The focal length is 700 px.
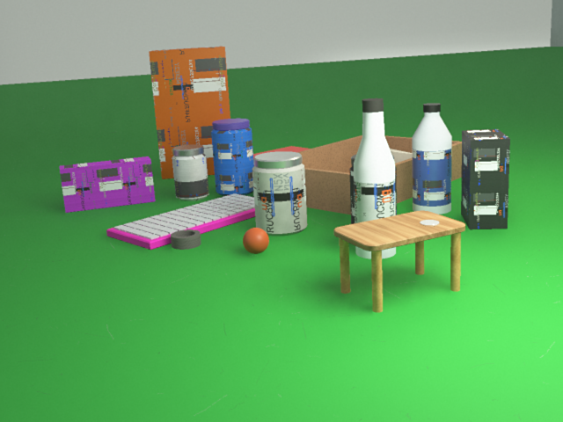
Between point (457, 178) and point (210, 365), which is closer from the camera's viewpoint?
point (210, 365)

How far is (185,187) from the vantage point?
4.666 feet

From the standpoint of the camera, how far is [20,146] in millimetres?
2289

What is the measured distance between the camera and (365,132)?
100.0 cm

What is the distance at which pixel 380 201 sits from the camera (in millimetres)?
1006

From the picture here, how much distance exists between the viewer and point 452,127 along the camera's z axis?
2163 mm

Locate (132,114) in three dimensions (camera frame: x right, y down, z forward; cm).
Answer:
(-63.7, -41.2, 298.1)

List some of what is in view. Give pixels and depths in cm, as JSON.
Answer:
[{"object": "jar", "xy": [232, 156], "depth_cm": 142.6}, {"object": "keyboard", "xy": [186, 220], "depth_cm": 123.3}]

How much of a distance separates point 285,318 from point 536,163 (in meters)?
0.981

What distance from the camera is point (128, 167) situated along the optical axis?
4.640 feet

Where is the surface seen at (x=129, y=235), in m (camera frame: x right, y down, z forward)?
(-0.255, 0.041, 1.171)

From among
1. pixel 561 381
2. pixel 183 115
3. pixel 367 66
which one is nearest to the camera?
pixel 561 381

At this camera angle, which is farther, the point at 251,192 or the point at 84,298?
the point at 251,192

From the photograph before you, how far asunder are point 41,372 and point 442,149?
2.505ft

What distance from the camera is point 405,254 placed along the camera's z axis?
1.041 m

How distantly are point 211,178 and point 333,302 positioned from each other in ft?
2.668

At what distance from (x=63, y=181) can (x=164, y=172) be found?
1.037 feet

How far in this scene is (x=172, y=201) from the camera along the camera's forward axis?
1.440m
